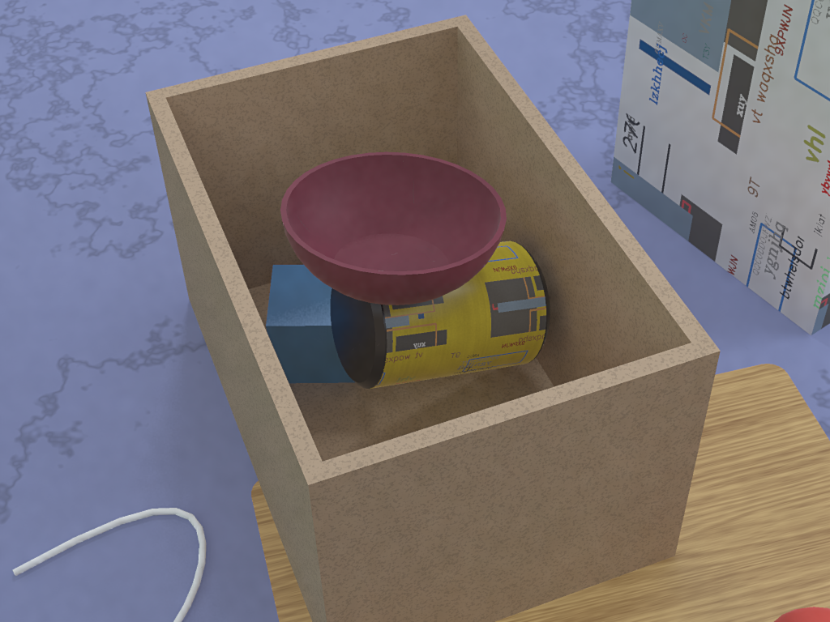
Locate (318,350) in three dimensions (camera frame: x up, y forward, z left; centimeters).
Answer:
(-2.4, 78.8, 5.8)

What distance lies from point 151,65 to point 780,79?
0.527 m

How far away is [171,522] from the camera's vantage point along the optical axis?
0.744 m

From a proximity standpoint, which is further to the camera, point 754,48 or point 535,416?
point 754,48

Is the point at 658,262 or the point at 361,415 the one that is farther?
the point at 658,262

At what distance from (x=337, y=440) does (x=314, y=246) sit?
0.134 m

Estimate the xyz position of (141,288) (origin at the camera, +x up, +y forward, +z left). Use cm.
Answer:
(1.5, 87.6, 18.5)

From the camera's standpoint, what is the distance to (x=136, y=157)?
97.3 cm

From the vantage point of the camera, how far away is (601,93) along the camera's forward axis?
1016 mm

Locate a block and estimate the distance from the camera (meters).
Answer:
(302,326), 0.773 meters

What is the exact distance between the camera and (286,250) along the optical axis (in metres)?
0.858

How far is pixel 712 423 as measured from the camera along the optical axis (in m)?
0.785

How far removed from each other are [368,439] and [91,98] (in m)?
0.416

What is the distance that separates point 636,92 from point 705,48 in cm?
8.2

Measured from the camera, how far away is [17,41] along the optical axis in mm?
1082

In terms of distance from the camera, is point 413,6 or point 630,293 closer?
point 630,293

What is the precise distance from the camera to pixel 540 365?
2.677ft

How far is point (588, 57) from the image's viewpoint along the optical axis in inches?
41.33
